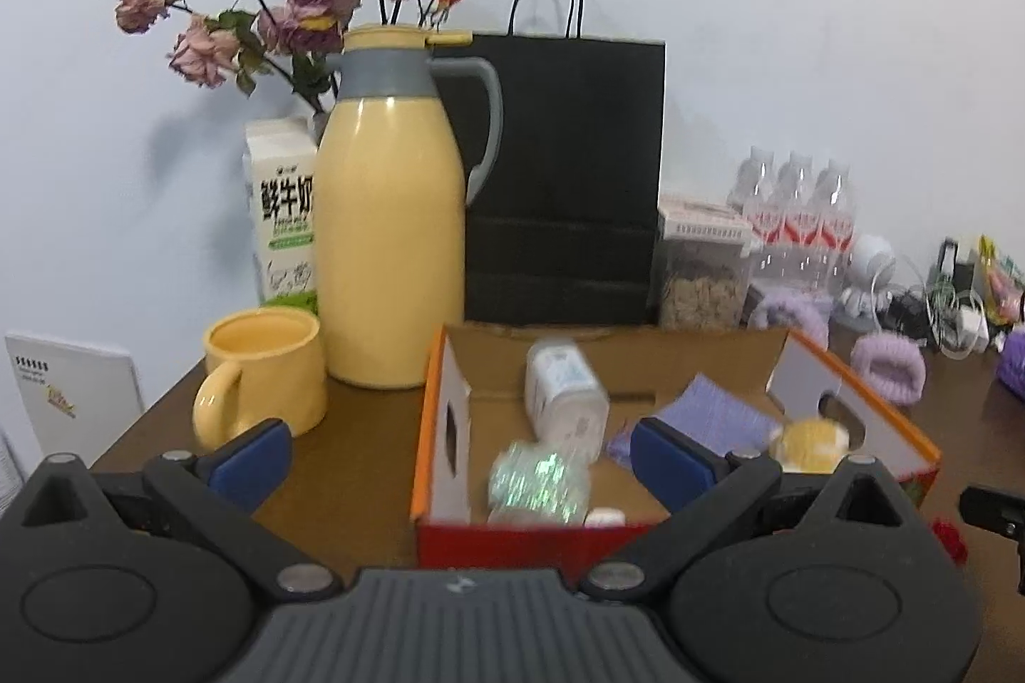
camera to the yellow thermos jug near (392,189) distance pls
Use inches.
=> Roughly 16 inches.
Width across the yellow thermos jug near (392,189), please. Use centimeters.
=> I'd say 13 centimeters.
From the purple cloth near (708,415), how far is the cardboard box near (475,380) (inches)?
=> I get 8 inches.
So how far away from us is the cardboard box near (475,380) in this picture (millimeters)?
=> 444 millimeters from the camera.
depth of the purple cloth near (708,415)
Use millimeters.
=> Maybe 405 millimeters.
